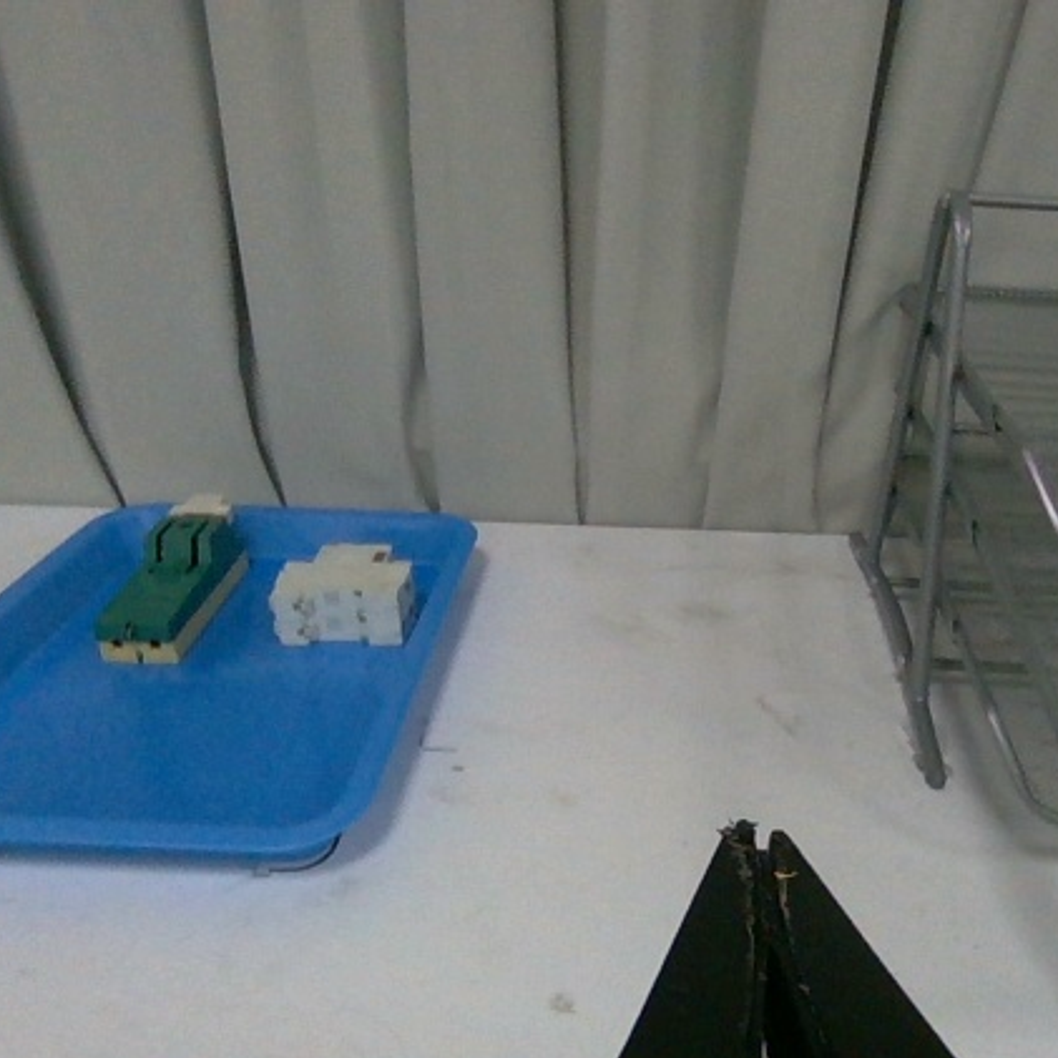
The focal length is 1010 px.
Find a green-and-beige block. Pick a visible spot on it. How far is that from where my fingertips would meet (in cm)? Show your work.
Where the fingertips would meet: pixel (738, 829), depth ≈ 10.2 cm
Green-and-beige block: pixel (169, 581), depth ≈ 61.0 cm
Ahead = object depth - fingertip depth = 61.0 - 10.2 = 50.8 cm
Right of the fingertips ≈ -30.2 cm
Down from the fingertips ≈ -4.3 cm
Distance = sqrt(ahead^2 + right^2 + down^2) = sqrt(50.8^2 + (-30.2)^2 + (-4.3)^2) = 59.3 cm
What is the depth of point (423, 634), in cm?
57.6
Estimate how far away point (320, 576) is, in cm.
60.6
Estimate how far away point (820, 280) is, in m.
0.624
